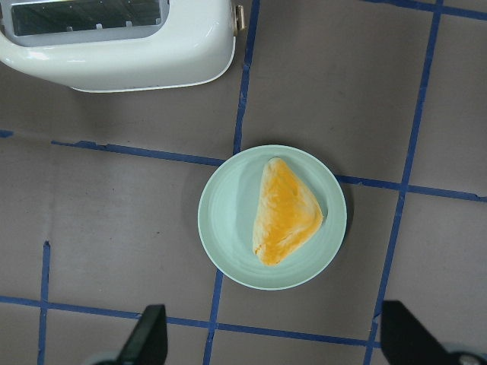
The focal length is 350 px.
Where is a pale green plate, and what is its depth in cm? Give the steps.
Position in the image: (227, 211)
Endpoints: (198, 217), (346, 217)
Apparent size = 346 − 198 = 148 px
True size ≈ 20.1 cm
Depth = focal length × true size ÷ apparent size = 350 × 20.1 ÷ 148 = 47.5 cm
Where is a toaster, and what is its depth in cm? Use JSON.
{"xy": [93, 46], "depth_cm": 30.4}
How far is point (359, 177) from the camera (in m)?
0.487
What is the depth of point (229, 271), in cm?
48.4
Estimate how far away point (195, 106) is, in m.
0.470
